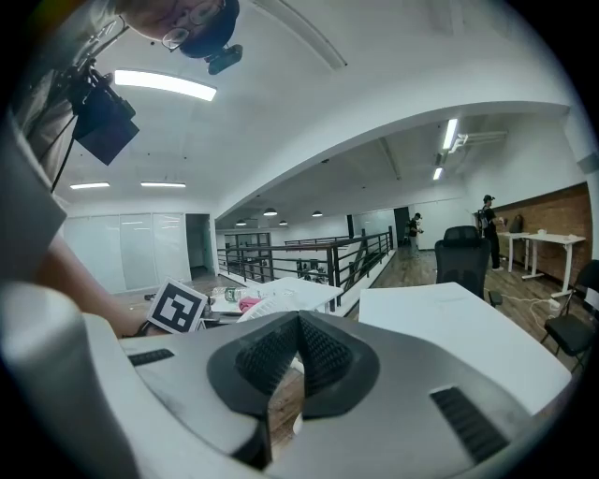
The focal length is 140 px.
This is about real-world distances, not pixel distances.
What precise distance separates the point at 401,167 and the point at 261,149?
4773mm

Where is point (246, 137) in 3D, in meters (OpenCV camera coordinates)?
(-1.169, -2.232, 2.685)

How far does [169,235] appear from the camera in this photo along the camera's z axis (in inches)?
135.23

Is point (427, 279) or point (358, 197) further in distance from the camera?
point (358, 197)

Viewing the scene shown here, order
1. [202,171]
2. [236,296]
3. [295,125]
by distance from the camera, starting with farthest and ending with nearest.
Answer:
[202,171], [295,125], [236,296]

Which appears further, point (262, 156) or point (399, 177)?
point (399, 177)

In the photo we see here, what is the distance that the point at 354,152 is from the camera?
3.45 m

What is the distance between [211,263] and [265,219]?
10.281 feet

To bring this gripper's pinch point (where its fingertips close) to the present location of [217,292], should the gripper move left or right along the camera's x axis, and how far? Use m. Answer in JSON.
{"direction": "left", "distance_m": 0.494}

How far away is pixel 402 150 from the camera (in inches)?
122.61

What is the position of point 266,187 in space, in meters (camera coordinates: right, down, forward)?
(-0.609, -0.933, 2.539)

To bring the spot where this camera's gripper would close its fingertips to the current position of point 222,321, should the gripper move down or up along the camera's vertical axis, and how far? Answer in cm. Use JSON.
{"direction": "down", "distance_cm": 7.0}

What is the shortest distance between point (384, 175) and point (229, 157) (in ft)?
17.52

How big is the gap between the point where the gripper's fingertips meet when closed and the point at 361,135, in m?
1.73

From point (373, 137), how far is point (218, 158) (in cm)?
387.6

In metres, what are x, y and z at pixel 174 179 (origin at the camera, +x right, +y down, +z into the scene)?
(-3.882, -1.814, 3.378)

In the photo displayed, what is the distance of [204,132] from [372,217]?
20.403 feet

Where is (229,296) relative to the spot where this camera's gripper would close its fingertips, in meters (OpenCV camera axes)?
(-0.389, 0.288, 0.623)

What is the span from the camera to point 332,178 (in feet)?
16.10

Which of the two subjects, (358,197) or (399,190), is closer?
(399,190)

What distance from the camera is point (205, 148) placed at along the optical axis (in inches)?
109.61

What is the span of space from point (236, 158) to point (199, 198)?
208.4cm

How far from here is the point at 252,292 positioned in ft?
2.55

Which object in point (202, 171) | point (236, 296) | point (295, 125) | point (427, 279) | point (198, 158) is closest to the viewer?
point (236, 296)

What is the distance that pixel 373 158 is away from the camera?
12.124ft

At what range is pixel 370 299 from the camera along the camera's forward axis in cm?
65.0

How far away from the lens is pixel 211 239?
14.070 feet
